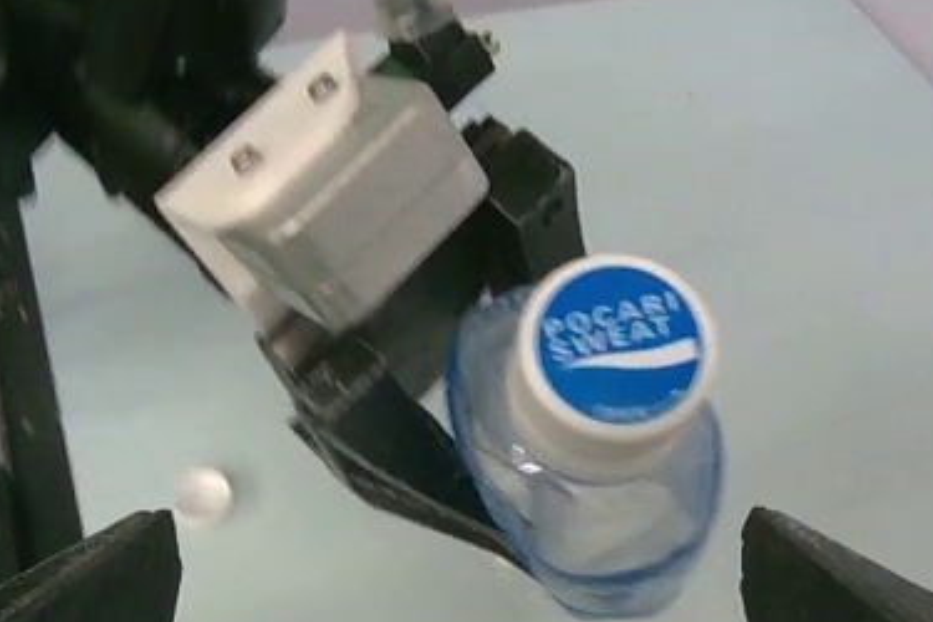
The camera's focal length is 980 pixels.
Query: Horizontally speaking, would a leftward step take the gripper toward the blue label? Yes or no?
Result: no
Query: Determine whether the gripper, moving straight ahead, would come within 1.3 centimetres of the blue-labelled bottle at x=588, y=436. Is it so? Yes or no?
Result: no
